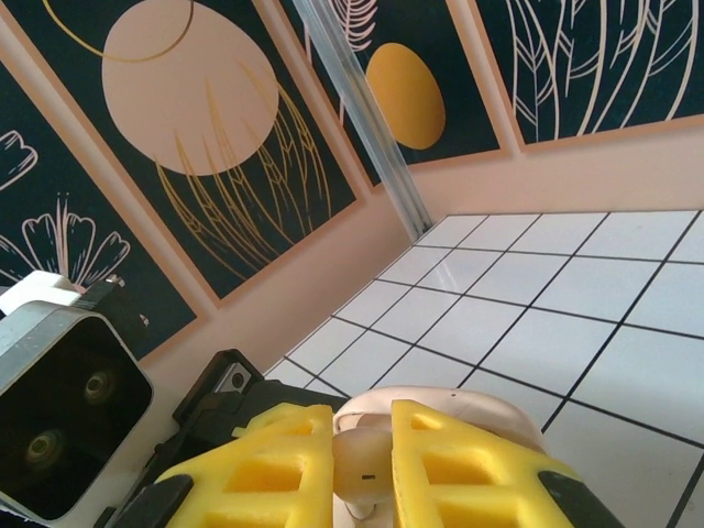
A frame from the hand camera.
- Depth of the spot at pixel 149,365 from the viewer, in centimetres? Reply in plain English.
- Relative to the camera, the spot at pixel 149,365 sits at a depth of 64.1 cm.
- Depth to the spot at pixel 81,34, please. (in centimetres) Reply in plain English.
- The distance from the camera to the spot at pixel 81,34 is 56.5 cm.
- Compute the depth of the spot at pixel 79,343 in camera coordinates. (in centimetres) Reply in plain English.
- The distance from the camera to the spot at pixel 79,343 is 10.7 cm.
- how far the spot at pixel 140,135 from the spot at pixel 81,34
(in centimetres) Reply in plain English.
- The Euclidean distance from the spot at pixel 140,135 to the spot at pixel 81,34 measures 13.9 cm.
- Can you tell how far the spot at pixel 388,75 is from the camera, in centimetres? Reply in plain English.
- The distance from the camera to the spot at pixel 388,75 comes out to 71.7 cm.
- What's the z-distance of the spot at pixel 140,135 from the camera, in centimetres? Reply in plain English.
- The scene depth at the spot at pixel 140,135 is 61.4 cm.
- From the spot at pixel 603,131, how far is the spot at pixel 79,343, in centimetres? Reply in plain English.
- A straight line from the spot at pixel 603,131 to the spot at pixel 79,343 would be 58.0 cm long.
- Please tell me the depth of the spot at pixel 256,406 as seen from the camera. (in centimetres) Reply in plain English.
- The distance between the lens and the spot at pixel 256,406 is 14.3 cm.
